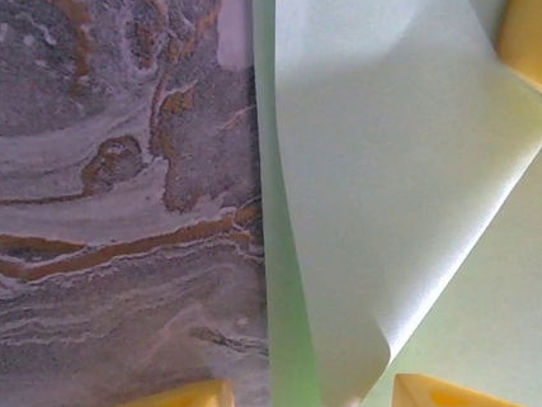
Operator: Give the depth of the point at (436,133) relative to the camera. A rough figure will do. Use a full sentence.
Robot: The range from the camera to the point at (436,133) is 0.09 m.
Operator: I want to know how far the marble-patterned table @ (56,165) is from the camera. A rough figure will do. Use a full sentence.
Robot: The depth of the marble-patterned table @ (56,165) is 0.07 m.
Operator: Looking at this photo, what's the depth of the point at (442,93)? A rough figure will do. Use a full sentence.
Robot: The scene depth at the point at (442,93) is 0.09 m.
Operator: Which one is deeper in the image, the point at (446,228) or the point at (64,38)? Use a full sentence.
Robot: Looking at the point at (64,38) and the point at (446,228), the one further back is the point at (446,228).
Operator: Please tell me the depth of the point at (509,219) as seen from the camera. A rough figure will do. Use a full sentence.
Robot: From the look of it, the point at (509,219) is 0.10 m from the camera.
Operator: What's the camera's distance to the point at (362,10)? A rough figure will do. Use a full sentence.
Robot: The scene depth at the point at (362,10) is 0.08 m.
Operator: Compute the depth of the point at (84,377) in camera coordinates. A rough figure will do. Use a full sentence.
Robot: The distance between the lens and the point at (84,377) is 0.08 m.
